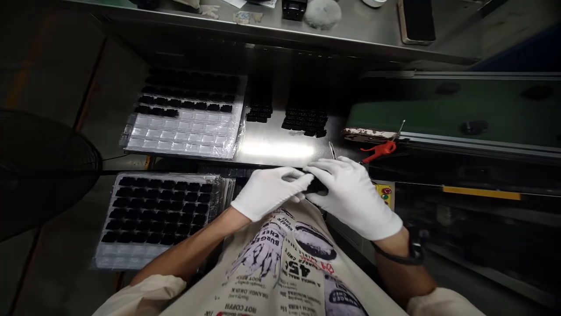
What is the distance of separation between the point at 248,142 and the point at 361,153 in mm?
581

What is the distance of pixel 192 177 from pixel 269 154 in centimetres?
41.5

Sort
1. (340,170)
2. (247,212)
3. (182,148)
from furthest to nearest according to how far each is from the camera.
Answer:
(182,148)
(340,170)
(247,212)

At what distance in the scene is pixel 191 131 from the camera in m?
0.623

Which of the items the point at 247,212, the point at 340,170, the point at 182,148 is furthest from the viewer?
the point at 182,148

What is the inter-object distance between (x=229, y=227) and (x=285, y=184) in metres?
0.114

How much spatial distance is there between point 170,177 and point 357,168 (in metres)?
0.799

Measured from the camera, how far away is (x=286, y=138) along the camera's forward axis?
0.695m

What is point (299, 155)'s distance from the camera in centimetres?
69.0

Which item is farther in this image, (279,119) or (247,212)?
(279,119)

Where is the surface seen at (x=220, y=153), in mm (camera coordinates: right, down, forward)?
(-257, -35, 613)

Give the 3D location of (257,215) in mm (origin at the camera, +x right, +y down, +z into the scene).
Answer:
(-31, 108, 200)

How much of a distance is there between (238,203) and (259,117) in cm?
57.1

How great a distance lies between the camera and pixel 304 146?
69.9cm

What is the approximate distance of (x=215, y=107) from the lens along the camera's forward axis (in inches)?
25.03

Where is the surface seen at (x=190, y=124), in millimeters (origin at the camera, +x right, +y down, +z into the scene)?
(-402, -211, 627)

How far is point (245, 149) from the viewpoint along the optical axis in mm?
675

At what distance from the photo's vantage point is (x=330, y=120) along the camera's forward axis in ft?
2.284

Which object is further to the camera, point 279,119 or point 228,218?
point 279,119

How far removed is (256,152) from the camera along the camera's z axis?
677mm

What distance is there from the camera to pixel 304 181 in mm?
232

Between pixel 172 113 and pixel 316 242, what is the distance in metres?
0.815

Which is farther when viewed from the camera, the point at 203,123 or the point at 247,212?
the point at 203,123
